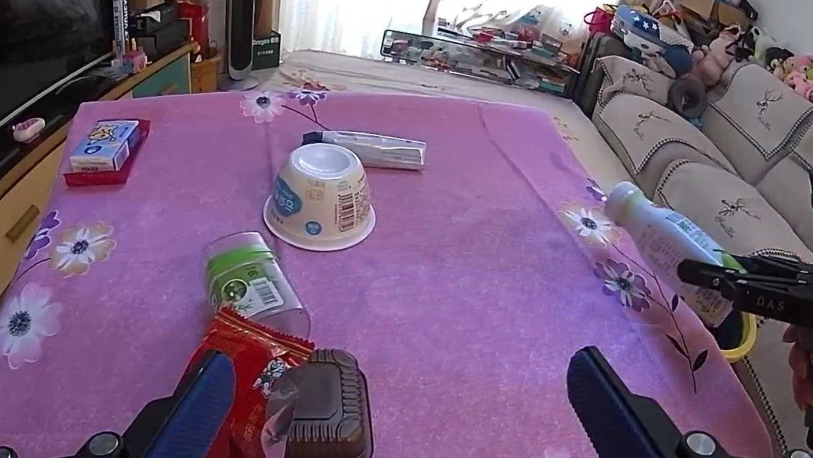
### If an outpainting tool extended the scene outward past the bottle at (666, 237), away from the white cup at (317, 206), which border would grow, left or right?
Right

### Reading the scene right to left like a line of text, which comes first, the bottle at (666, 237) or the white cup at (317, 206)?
The bottle

